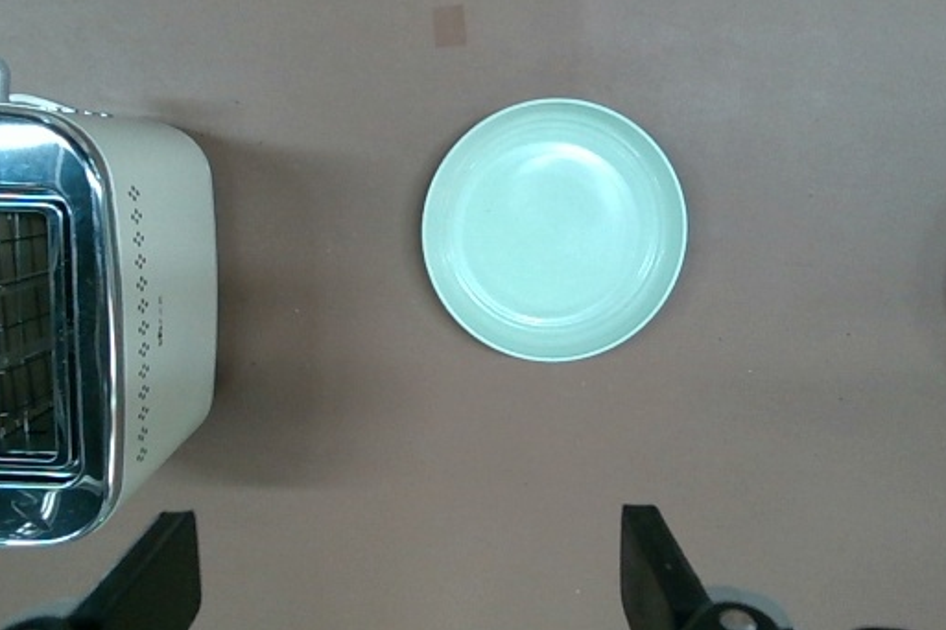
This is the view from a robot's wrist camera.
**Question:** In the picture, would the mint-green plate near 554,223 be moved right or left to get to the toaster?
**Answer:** left

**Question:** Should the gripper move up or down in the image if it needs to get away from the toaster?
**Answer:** down

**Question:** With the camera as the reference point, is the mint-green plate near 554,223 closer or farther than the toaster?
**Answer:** farther

